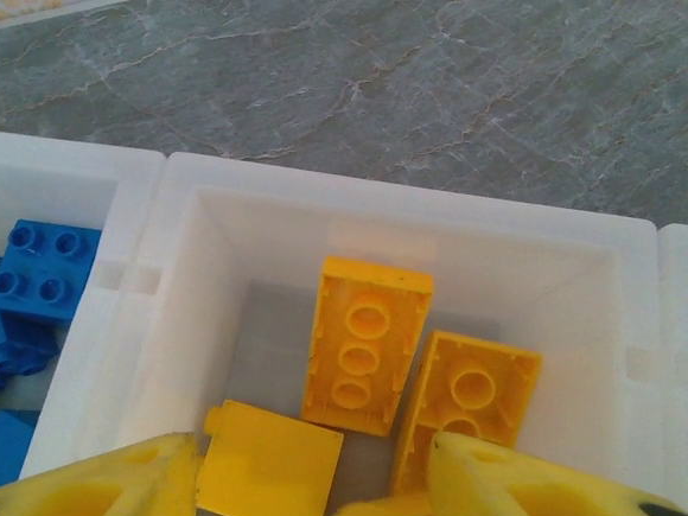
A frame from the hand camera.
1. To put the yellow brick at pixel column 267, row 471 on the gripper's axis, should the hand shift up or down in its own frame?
Down
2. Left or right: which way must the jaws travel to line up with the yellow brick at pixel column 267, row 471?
Left
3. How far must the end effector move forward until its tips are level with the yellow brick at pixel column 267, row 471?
Approx. 3.0cm
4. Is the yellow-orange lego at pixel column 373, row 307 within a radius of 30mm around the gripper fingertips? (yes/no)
No
